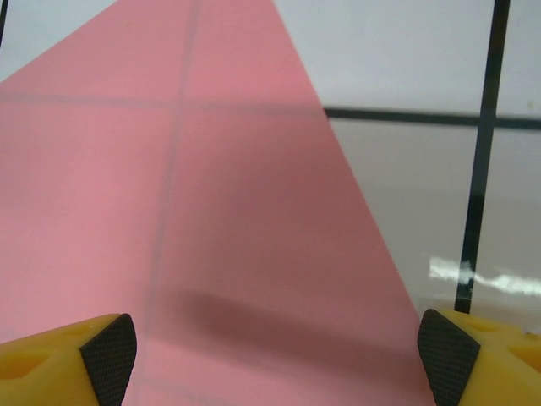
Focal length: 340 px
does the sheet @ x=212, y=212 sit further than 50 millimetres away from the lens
yes
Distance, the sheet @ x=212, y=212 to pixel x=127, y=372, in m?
roughly 0.054 metres
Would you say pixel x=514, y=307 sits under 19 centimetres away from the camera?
yes
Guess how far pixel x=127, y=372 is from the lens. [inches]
That's 3.5 inches.
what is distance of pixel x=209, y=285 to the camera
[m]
That's 0.114 metres.
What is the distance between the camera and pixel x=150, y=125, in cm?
About 12.5 centimetres from the camera.
